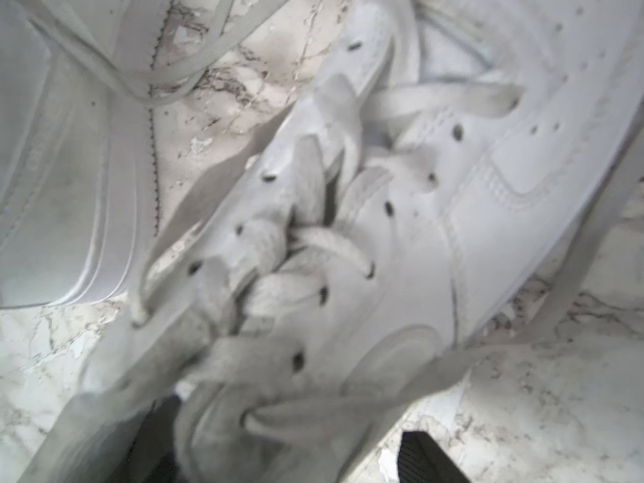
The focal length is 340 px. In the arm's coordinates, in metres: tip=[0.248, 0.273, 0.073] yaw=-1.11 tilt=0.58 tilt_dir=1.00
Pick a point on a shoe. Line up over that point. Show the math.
Shoe: at (9, 211)
Going straight down, the gripper lands at: (343, 381)
Error right in the image ≈ -0.109 m
Error up in the image ≈ 0.069 m
Image right, in the arm's axes = (cos(yaw), sin(yaw)) = (cos(-1.11), sin(-1.11)) = (0.445, -0.896)
Image up, in the arm's axes = (-sin(yaw), cos(yaw)) = (0.896, 0.445)
Move = error right * image right + error up * image up = -0.109 * (0.445, -0.896) + 0.069 * (0.896, 0.445) = (0.013, 0.128) m
Goal = tip + move = (0.248, 0.273) + (0.013, 0.128) = (0.261, 0.401) m
Length of the move = sqrt(0.013^2 + 0.128^2) = 0.129 m
Lined up already (within 0.02 m)? 0.129 >= 0.02, so no
